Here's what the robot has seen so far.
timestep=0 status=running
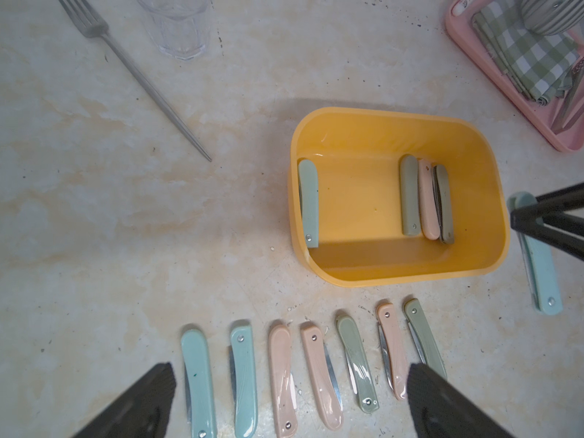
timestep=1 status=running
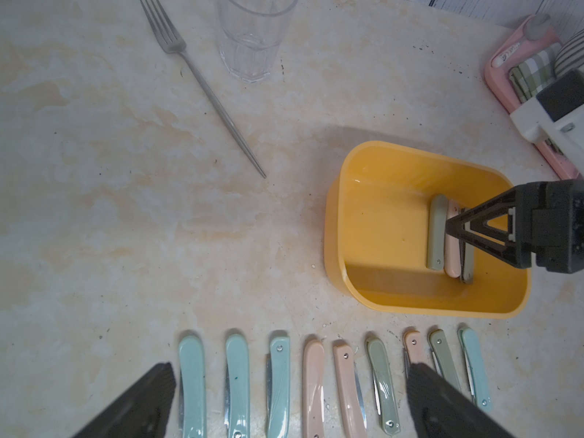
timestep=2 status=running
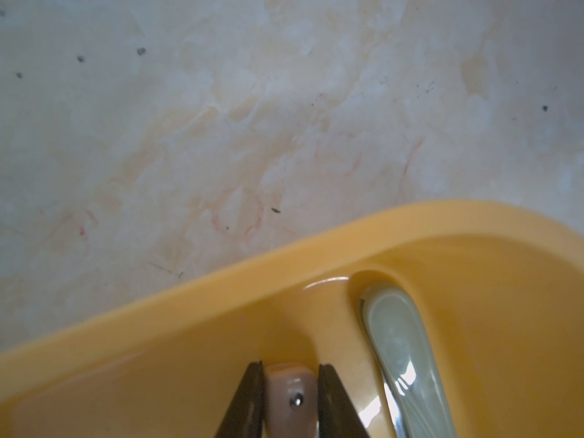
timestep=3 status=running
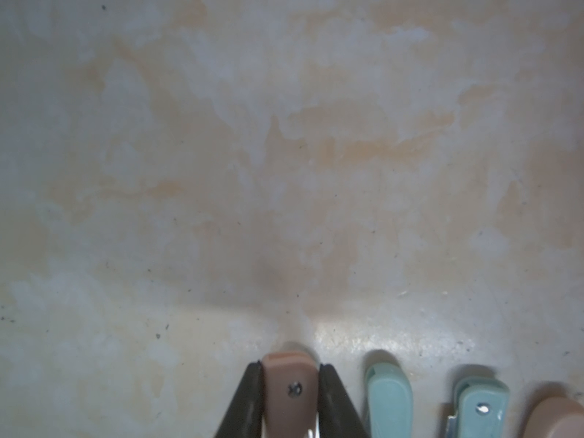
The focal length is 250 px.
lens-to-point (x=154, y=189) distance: 0.117 m
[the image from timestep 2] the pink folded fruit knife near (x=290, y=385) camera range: 0.077 m
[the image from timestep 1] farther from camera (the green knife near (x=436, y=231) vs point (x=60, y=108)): The green knife near (x=436, y=231)
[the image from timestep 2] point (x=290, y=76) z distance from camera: 0.097 m
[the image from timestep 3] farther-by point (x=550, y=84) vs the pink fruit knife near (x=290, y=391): 0.024 m
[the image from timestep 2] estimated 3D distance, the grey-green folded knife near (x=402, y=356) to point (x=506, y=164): 0.089 m
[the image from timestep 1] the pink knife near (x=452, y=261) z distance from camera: 0.327 m
